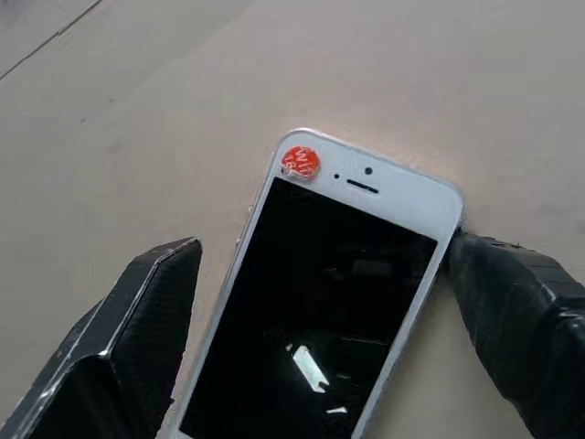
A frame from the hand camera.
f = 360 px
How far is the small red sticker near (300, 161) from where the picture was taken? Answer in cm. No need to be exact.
11 cm
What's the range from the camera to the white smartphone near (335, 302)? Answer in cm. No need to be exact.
10 cm
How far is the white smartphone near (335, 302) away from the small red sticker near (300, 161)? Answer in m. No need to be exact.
0.04 m
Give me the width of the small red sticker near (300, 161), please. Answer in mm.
12 mm
